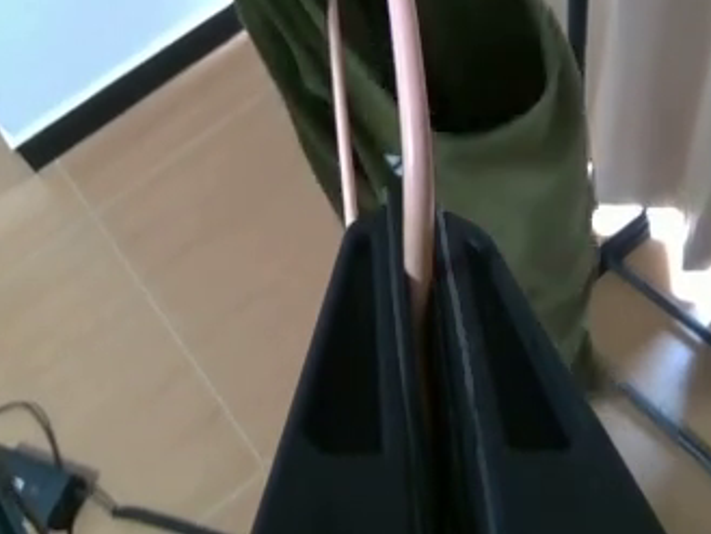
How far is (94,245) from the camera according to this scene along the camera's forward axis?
1.540 meters

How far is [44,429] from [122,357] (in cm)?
19.3

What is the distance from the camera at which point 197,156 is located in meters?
1.596

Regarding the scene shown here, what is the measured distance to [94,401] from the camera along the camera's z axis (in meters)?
1.330

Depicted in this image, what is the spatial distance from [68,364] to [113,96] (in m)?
0.712

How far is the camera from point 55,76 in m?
1.656

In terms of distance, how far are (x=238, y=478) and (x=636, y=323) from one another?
0.698 m

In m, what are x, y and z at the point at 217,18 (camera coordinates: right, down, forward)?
(-0.353, -0.635, 1.783)

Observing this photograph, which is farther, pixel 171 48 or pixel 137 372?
pixel 171 48

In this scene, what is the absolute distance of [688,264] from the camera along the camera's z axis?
1.102 m

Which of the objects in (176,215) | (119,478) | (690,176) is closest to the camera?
(690,176)

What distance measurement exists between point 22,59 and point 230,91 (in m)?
0.471

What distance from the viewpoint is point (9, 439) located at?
4.390 feet

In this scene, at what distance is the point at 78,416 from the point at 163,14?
998mm

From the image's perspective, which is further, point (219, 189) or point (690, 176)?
point (219, 189)

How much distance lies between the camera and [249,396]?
1241 millimetres

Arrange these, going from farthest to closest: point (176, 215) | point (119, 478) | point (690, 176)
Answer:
1. point (176, 215)
2. point (119, 478)
3. point (690, 176)

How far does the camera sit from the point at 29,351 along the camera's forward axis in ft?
4.710

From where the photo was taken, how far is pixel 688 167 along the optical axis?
955 millimetres

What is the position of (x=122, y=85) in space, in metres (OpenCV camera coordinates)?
(-0.581, -0.453, 1.742)

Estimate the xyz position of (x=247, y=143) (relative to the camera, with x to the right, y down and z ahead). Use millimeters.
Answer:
(-242, -276, 1574)

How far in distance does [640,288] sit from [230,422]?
730 mm
